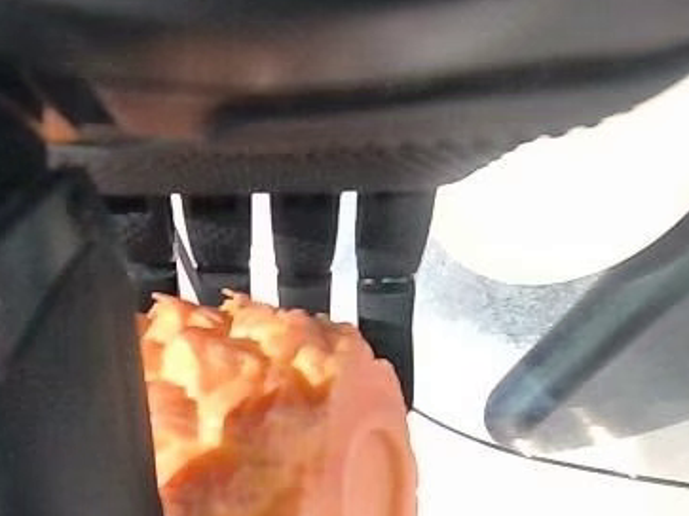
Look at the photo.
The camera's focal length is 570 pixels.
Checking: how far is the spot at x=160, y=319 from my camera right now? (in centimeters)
The camera is 11.2cm from the spot at x=160, y=319.
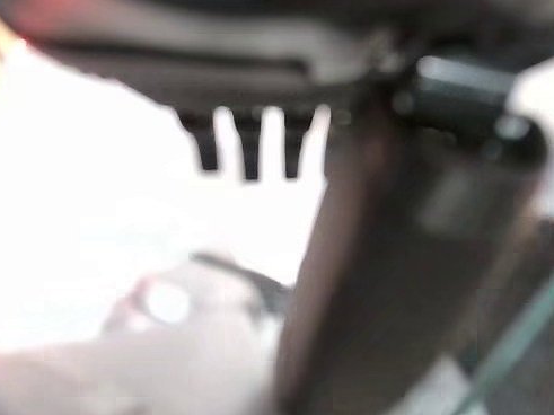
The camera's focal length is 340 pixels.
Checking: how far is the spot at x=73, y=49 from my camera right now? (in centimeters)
The camera is 4.9cm from the spot at x=73, y=49.
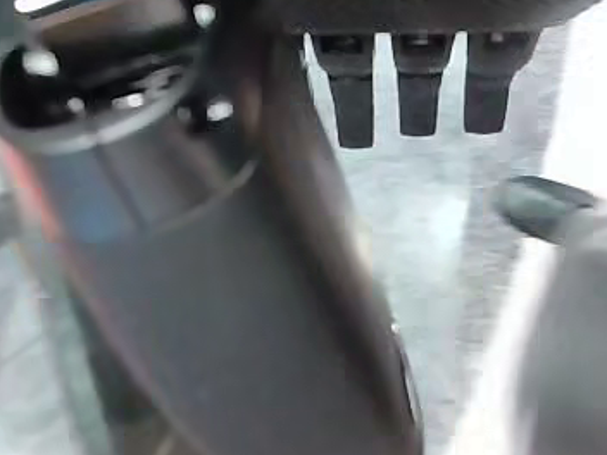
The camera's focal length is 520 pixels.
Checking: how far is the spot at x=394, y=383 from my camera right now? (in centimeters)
The camera is 7.9cm from the spot at x=394, y=383.
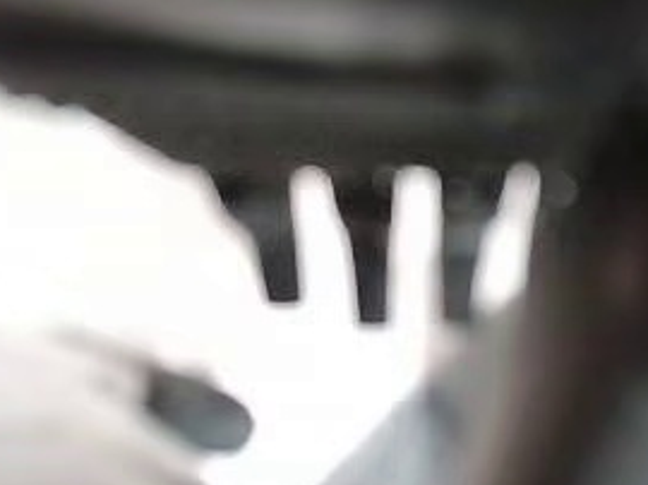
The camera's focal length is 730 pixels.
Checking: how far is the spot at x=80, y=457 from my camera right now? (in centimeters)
The camera is 10.2cm from the spot at x=80, y=457.
